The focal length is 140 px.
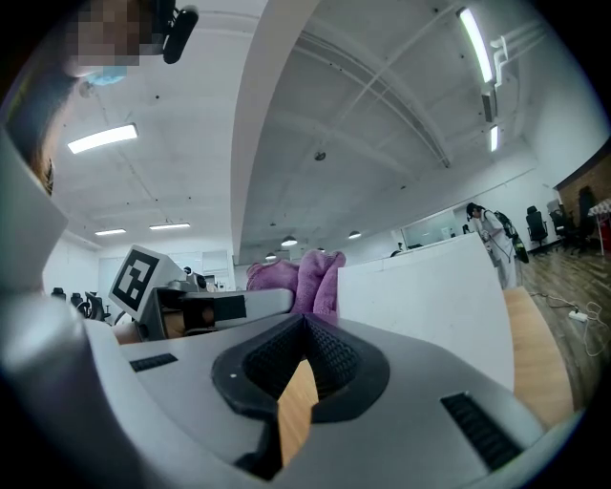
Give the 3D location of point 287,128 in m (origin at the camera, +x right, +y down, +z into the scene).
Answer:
(-0.315, -2.162, 2.275)

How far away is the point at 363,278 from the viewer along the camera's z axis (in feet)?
0.34

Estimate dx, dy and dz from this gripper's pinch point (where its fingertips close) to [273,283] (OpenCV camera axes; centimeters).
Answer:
(-3.0, -0.6, 6.0)

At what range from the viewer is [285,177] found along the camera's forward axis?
12.027ft

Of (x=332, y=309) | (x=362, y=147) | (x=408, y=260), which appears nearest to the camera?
(x=408, y=260)

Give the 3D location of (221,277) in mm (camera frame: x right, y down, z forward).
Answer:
(-3104, 1274, 4911)

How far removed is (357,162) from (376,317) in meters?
4.31

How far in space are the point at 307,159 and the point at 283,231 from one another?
4.11 metres

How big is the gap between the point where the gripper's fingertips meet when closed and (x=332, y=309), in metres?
0.05

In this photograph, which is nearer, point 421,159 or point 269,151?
point 269,151

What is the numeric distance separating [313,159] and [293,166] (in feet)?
1.71

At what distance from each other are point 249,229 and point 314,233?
10.289 ft

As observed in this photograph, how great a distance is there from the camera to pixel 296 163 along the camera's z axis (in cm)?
325.6

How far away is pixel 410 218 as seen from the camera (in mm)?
5081

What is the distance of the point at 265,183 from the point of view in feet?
12.34

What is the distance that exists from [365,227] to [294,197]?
3554 mm

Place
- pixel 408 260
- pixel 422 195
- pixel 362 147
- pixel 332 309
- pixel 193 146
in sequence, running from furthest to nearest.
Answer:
pixel 422 195 > pixel 362 147 > pixel 193 146 > pixel 332 309 > pixel 408 260

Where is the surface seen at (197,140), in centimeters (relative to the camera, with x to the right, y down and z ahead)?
(-208.8, -199.7, 205.2)

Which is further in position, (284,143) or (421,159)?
(421,159)

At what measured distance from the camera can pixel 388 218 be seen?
5.66 meters

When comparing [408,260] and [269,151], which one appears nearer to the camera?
[408,260]

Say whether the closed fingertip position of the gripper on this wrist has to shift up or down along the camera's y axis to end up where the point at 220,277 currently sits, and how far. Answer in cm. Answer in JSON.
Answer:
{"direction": "down", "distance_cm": 121.8}

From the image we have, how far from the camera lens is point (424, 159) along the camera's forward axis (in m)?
3.37

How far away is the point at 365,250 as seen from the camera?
668.0 cm

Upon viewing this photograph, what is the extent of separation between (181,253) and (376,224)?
7.98 m

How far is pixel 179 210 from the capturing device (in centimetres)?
392.5

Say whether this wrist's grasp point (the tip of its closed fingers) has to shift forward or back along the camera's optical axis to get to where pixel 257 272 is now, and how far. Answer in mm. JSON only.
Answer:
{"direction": "forward", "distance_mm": 67}
